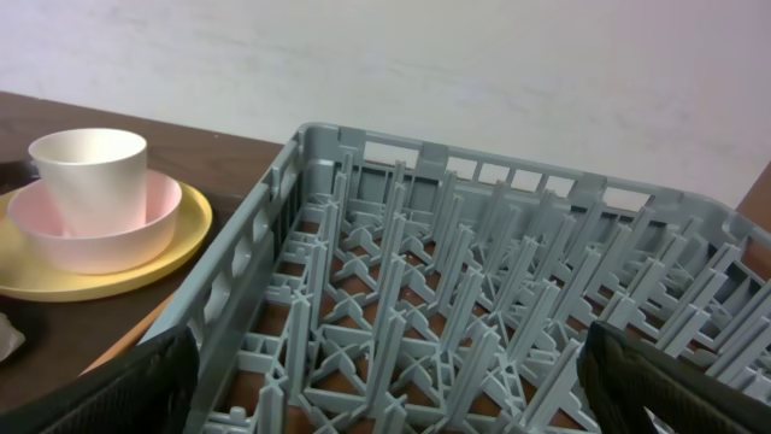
Prompt: Which direction should the gripper move sideways to line up with the cup?
Response: Left

Prompt: Without touching the camera, which way should the yellow plate at <36, 282> be moved sideways so that it's centred horizontally in the frame?
Response: Right

Prompt: Picture-wise, does getting the cup to the yellow plate at <36, 282> require moving it down or up?
Response: Down

Prompt: Does a 30 cm forward stroke of the gripper carry the fingertips past the cup?
Response: Yep

